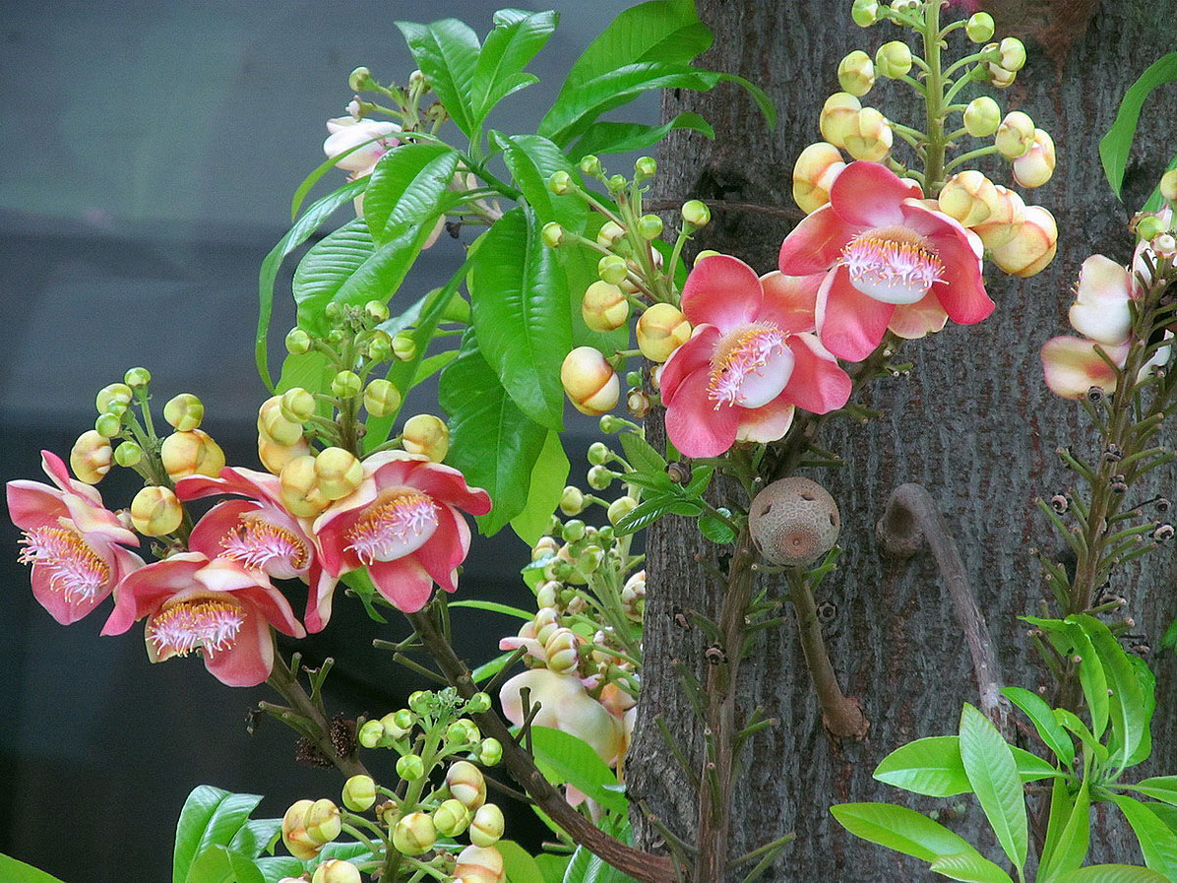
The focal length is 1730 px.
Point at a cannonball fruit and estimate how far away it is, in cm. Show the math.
Location: (793, 522)
Edge pixels: (749, 529), (839, 515)
Apparent size = sqrt((839 - 749)**2 + (529 - 515)**2) = 91 px
True size ~ 4.7 cm
Depth = focal length * true size / apparent size = 1730 * 4.7 / 91 = 89.4 cm
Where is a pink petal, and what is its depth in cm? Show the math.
Location: (850, 318)
Edge pixels: (830, 272), (866, 355)
Apparent size = sqrt((866 - 830)**2 + (355 - 272)**2) = 90 px
True size ~ 4.6 cm
Depth = focal length * true size / apparent size = 1730 * 4.6 / 90 = 88.4 cm
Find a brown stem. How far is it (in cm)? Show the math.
Location: (932, 529)
Edge pixels: (899, 486), (1013, 733)
Apparent size = sqrt((1013 - 899)**2 + (733 - 486)**2) = 272 px
True size ~ 16.4 cm
Depth = focal length * true size / apparent size = 1730 * 16.4 / 272 = 104.3 cm
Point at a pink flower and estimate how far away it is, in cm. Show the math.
Location: (884, 263)
Edge pixels: (797, 225), (990, 312)
Apparent size = sqrt((990 - 797)**2 + (312 - 225)**2) = 212 px
True size ~ 10.7 cm
Depth = focal length * true size / apparent size = 1730 * 10.7 / 212 = 87.3 cm
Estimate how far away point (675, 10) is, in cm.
119.9
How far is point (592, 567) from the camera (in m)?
1.374
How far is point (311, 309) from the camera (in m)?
1.034
